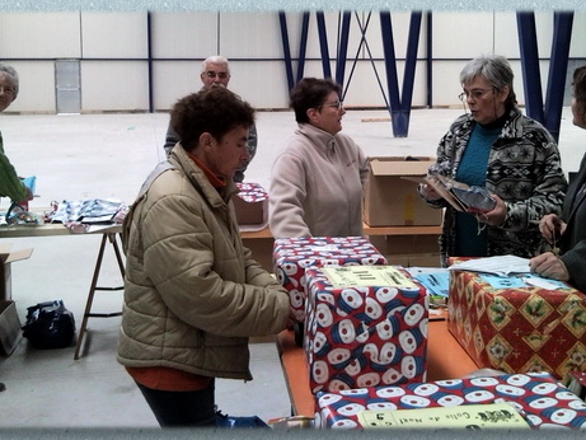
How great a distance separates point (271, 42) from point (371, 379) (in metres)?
19.7

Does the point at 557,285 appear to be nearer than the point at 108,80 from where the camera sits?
Yes

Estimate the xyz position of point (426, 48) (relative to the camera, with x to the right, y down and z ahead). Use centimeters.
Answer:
(355, -455, 2143)

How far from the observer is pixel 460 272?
2002 mm

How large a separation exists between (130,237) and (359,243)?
2.44 feet

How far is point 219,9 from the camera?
114 cm

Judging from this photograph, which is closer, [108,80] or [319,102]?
[319,102]

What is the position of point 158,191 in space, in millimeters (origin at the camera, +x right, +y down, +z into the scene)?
(-292, -62, 1768)

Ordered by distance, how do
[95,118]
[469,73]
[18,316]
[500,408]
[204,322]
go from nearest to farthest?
1. [500,408]
2. [204,322]
3. [469,73]
4. [18,316]
5. [95,118]

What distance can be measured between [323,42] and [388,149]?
239 inches

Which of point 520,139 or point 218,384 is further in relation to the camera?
point 218,384

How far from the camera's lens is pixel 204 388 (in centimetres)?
192

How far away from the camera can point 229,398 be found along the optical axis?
3818 millimetres

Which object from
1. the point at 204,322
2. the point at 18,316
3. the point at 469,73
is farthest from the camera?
the point at 18,316

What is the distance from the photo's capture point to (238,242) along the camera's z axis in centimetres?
194

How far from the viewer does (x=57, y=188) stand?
31.9 ft

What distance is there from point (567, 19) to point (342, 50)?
12.8 metres

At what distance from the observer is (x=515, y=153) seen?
2722 mm

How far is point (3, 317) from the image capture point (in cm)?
452

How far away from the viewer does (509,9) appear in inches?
44.4

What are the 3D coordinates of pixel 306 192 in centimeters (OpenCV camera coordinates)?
(5, -10, 292)

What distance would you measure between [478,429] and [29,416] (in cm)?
289

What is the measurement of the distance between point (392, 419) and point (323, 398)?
6.7 inches
